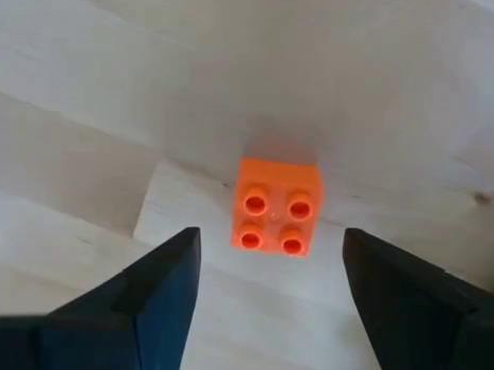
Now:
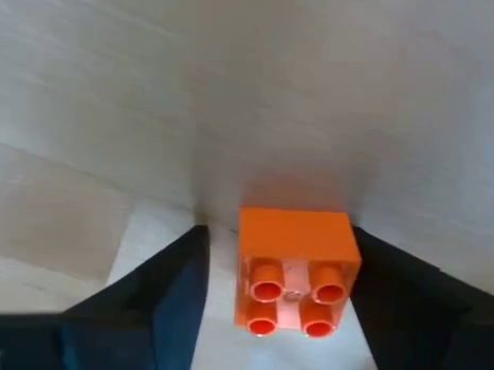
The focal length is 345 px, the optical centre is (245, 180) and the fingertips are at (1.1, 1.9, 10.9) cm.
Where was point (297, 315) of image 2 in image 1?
[277, 238]
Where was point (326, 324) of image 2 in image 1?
[298, 241]
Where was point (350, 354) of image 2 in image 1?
[337, 310]
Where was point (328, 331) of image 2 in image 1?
[300, 248]
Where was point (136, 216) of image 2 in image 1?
[158, 174]
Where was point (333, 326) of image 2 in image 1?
[304, 245]
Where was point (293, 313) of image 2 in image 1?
[275, 236]
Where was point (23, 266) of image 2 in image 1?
[78, 220]
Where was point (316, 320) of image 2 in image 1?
[291, 237]
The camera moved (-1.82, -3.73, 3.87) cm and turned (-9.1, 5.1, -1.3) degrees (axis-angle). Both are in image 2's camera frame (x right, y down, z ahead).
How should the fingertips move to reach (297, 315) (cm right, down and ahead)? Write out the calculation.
Match in image 1: (277, 238)
Lens distortion: small
Corrected for the turn = (277, 238) rotated by (9.1, -5.1, 1.3) degrees = (245, 183)
Disparity in y = 183 - 315 = -132 px
Pixels from centre = 183 - 180 = 3 px
Depth = (focal length × move down - pixels from centre × move ahead) / disparity = (345 × (-3.73) - 3 × 3.87) / (-132) = (-1286.85 - 11.61) / (-132) = -1298.46 / (-132) = 9.8 cm
Right of the camera = (x - centre x) × depth / focal length = (297 - 245) × 9.8 / 345 = 1.5 cm
Down from the camera = (y - centre y) × depth / focal length = (315 - 180) × 9.8 / 345 = 3.8 cm
From the fingertips = (right, down, depth) - fingertips = (1.5, 3.8, 9.8) - (1.1, 1.9, 10.9) = (0.4, 1.9, -1.1) cm
If I closed now, would that point be between the fingertips? maybe
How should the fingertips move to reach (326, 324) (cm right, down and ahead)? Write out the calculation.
Match in image 1: (298, 241)
Lens distortion: small
Corrected for the turn = (298, 241) rotated by (9.1, -5.1, 1.3) degrees = (266, 186)
Disparity in y = 186 - 324 = -138 px
Pixels from centre = 186 - 180 = 6 px
Depth = (focal length × move down - pixels from centre × move ahead) / disparity = (345 × (-3.73) - 6 × 3.87) / (-138) = (-1286.85 - 23.22) / (-138) = -1310.07 / (-138) = 9.5 cm
Right of the camera = (x - centre x) × depth / focal length = (326 - 245) × 9.5 / 345 = 2.2 cm
Down from the camera = (y - centre y) × depth / focal length = (324 - 180) × 9.5 / 345 = 4.0 cm
From the fingertips = (right, down, depth) - fingertips = (2.2, 4.0, 9.5) - (1.1, 1.9, 10.9) = (1.1, 2.1, -1.4) cm
If I closed now, would that point be between the fingertips? maybe
